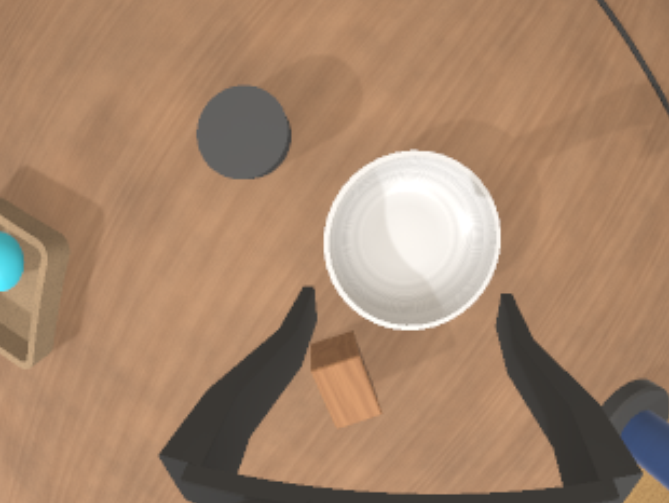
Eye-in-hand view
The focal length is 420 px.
Operator: Depth estimate for the bowl @ (413, 240), please.
Robot: Around 25.4 cm
Operator: Depth estimate for the tray @ (14, 305), please.
Robot: Around 25.1 cm
Operator: Depth estimate for the cap @ (244, 132), please.
Robot: Around 21.2 cm
Operator: Depth estimate for the block @ (344, 381), please.
Robot: Around 22.9 cm
